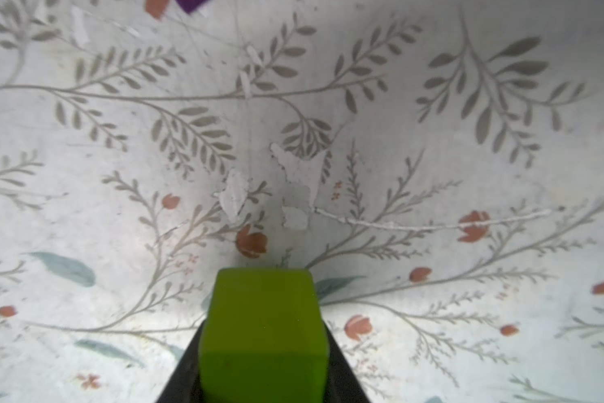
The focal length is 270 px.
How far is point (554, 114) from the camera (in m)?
0.088
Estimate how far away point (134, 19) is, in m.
0.082
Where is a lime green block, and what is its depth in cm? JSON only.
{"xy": [263, 340], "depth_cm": 6.5}
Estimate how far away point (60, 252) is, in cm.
10.5
